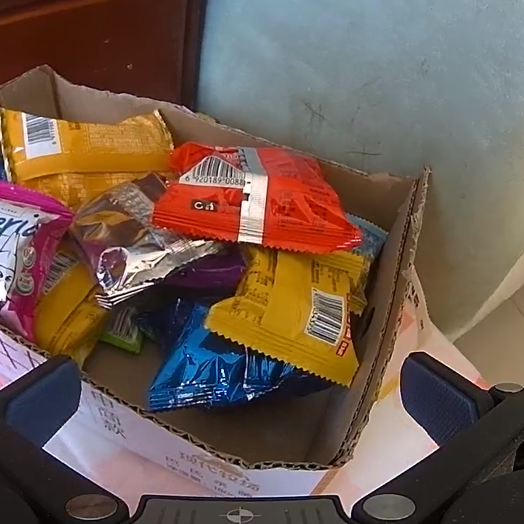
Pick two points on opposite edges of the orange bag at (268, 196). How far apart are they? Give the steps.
True size ≈ 8.0 cm
Opposite edges: (170, 183), (340, 206)
Apparent size = sqrt((340 - 170)^2 + (206 - 183)^2) = 172 px
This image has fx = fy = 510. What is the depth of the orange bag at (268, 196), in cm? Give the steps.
Distance = focal length * true size / apparent size = 510 * 8.0 / 172 = 23.7 cm
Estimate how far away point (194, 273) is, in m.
0.252
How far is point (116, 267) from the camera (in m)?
0.224
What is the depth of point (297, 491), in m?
0.176
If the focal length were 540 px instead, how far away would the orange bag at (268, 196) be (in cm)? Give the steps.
Distance = focal length * true size / apparent size = 540 * 8.0 / 172 = 25.1 cm
